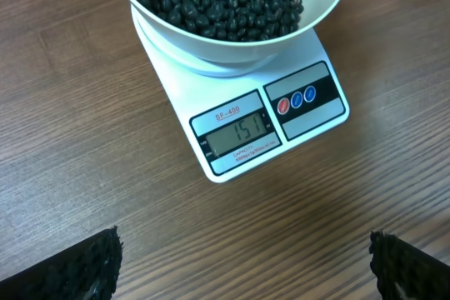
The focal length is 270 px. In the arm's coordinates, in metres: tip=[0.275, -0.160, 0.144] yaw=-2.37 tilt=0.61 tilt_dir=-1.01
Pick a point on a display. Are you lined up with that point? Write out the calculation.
Display: pixel (237, 137)
Where the gripper would land if lowered vertically: (226, 210)
Error right in the image ≈ 0.007 m
Error up in the image ≈ 0.064 m
Image right, in the arm's axes = (cos(yaw), sin(yaw)) = (cos(-2.37), sin(-2.37)) = (-0.717, -0.697)
Image up, in the arm's axes = (-sin(yaw), cos(yaw)) = (0.697, -0.717)
Move = error right · image right + error up · image up = 0.007 · (-0.717, -0.697) + 0.064 · (0.697, -0.717) = (0.040, -0.051) m
Target = tip + move = (0.275, -0.160) + (0.040, -0.051) = (0.315, -0.211) m
Distance to move = √(0.040² + (-0.051)²) = 0.065 m
Lined up (within 0.02 m)? 0.065 ≥ 0.02, so no
